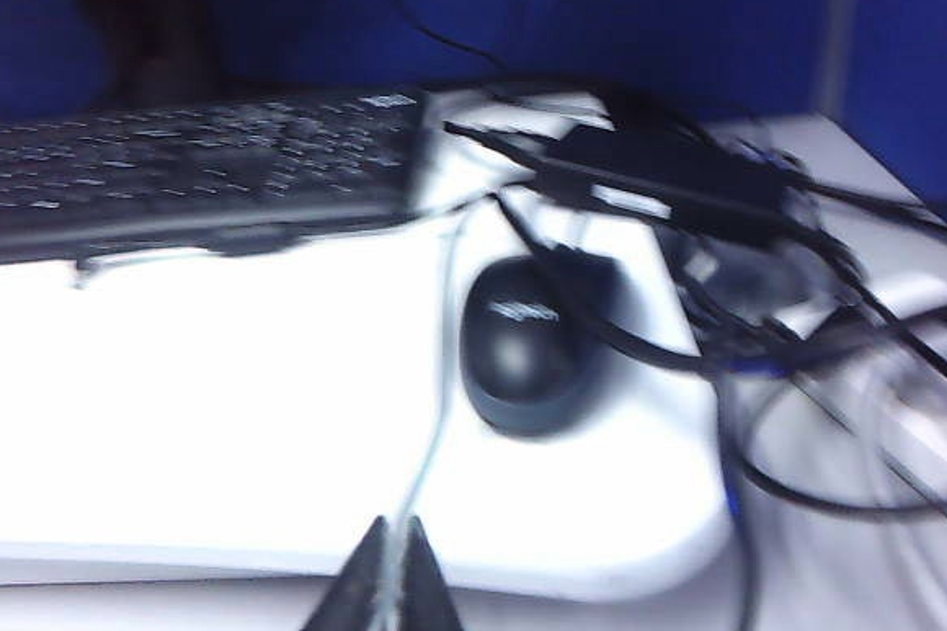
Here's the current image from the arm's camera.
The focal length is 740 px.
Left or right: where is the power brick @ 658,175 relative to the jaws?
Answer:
right
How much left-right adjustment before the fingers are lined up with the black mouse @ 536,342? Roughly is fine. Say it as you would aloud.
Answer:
three centimetres right
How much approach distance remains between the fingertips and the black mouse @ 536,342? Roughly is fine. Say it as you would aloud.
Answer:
fourteen centimetres
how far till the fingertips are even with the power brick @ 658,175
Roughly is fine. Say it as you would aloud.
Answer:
twenty-nine centimetres
